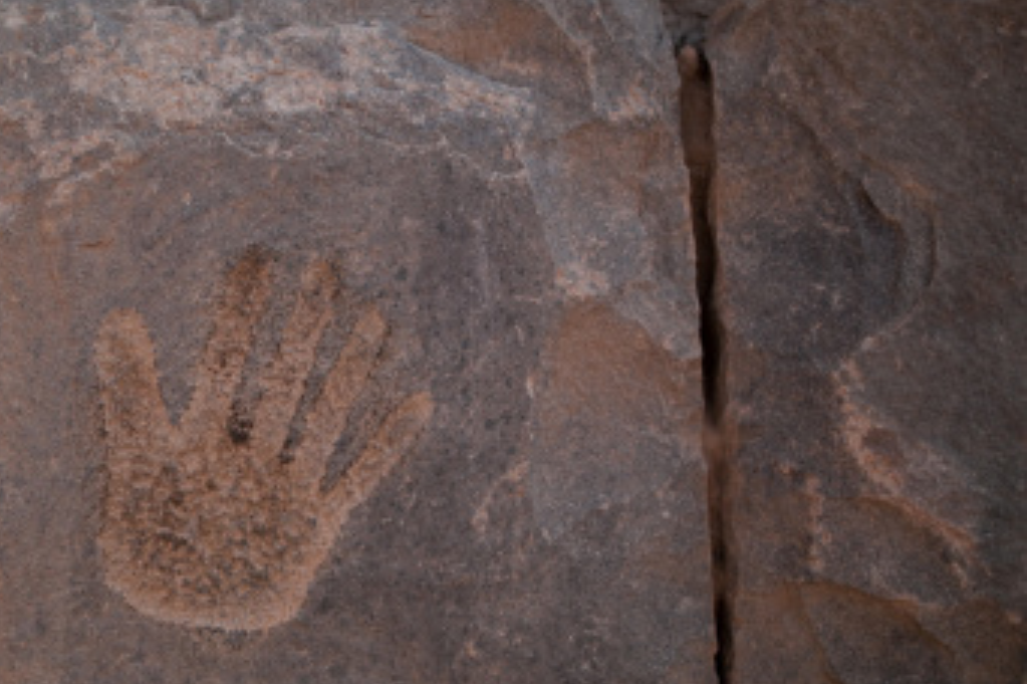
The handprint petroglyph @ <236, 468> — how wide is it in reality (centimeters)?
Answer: Approx. 13.4 centimeters.
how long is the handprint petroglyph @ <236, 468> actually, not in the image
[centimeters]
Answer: Approx. 19.2 centimeters.
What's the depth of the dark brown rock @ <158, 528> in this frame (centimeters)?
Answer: Approx. 95.8 centimeters.
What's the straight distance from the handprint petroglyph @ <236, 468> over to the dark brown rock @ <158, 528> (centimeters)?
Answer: Approx. 4.9 centimeters.
